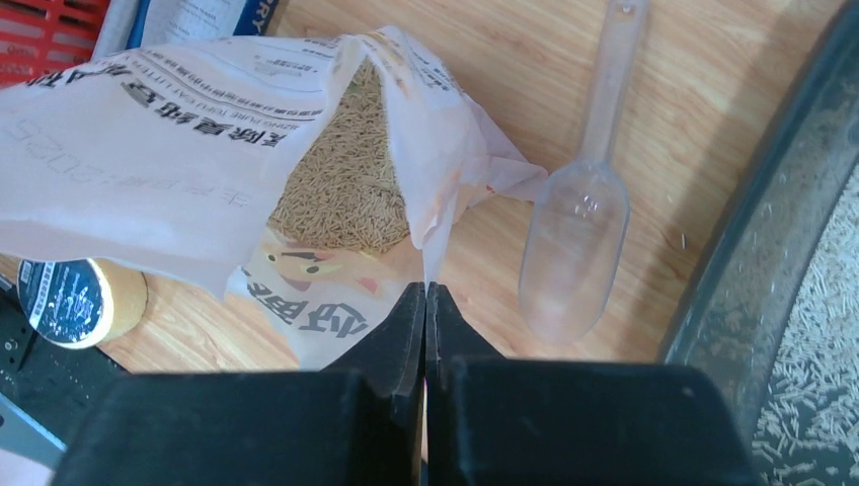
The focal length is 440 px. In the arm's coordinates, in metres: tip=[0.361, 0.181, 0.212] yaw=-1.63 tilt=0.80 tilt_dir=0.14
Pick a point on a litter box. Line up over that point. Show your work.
Litter box: at (723, 338)
Going straight down, the gripper lands at: (469, 238)
Error right in the image ≈ 0.144 m
Error up in the image ≈ -0.042 m
Image right, in the arm's axes = (cos(yaw), sin(yaw)) = (cos(-1.63), sin(-1.63)) = (-0.059, -0.998)
Image up, in the arm's axes = (-sin(yaw), cos(yaw)) = (0.998, -0.059)
Move = error right × image right + error up × image up = 0.144 × (-0.059, -0.998) + (-0.042) × (0.998, -0.059) = (-0.050, -0.141) m
Target = tip + move = (0.361, 0.181) + (-0.050, -0.141) = (0.311, 0.040) m
Length of the move = √((-0.050)² + (-0.141)²) = 0.150 m
Lined up before the move (within 0.02 m)? 0.150 ≥ 0.02, so no
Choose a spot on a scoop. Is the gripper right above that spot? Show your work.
Scoop: at (579, 218)
Going straight down, the gripper lands at: (469, 238)
Error right in the image ≈ 0.081 m
Error up in the image ≈ 0.017 m
Image right, in the arm's axes = (cos(yaw), sin(yaw)) = (cos(-1.63), sin(-1.63)) = (-0.059, -0.998)
Image up, in the arm's axes = (-sin(yaw), cos(yaw)) = (0.998, -0.059)
Move = error right × image right + error up × image up = 0.081 × (-0.059, -0.998) + 0.017 × (0.998, -0.059) = (0.012, -0.082) m
Target = tip + move = (0.361, 0.181) + (0.012, -0.082) = (0.373, 0.099) m
Length of the move = √(0.012² + (-0.082)²) = 0.083 m
Lined up (within 0.02 m)? 0.083 ≥ 0.02, so no
